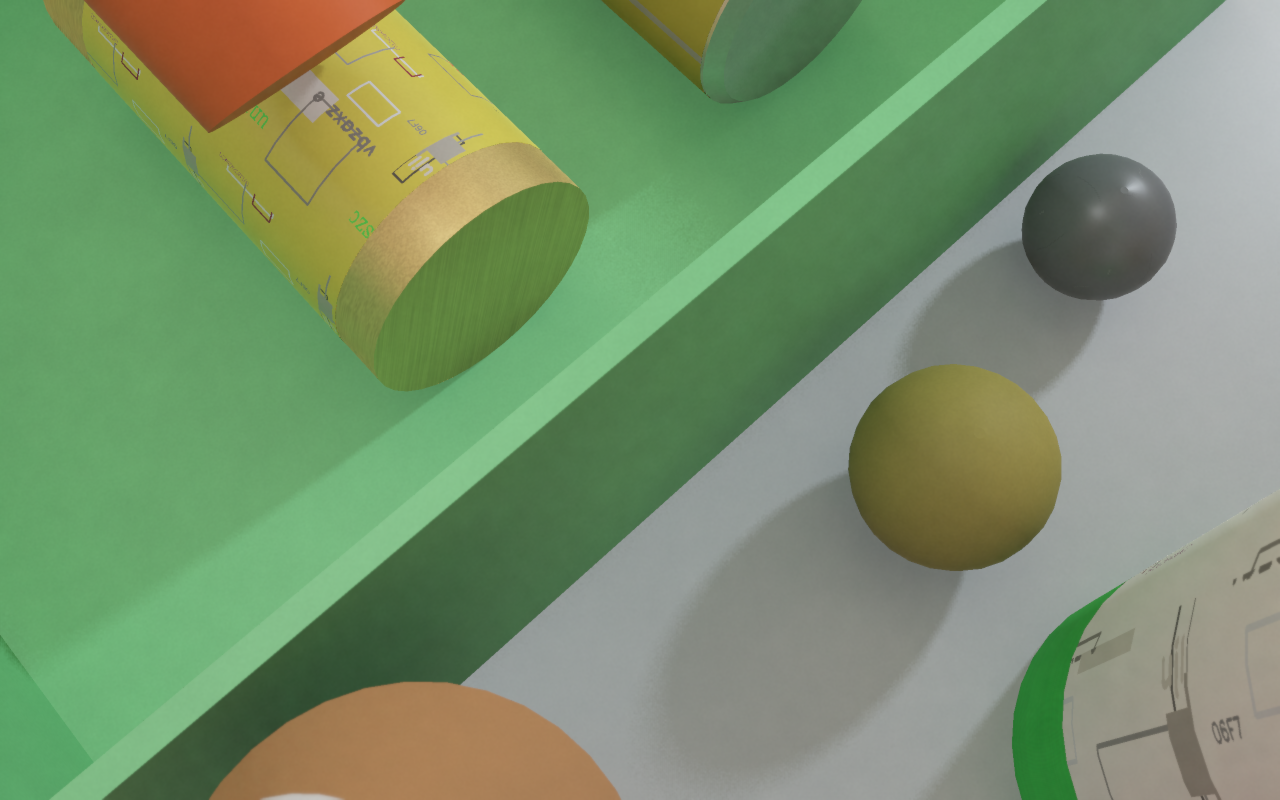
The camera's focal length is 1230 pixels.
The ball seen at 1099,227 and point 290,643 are 0.229 meters apart.
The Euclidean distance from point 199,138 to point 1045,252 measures 0.221 meters.
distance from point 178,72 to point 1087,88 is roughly 0.232 meters
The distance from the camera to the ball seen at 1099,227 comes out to 0.319 meters.
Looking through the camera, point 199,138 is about 0.305 meters away.
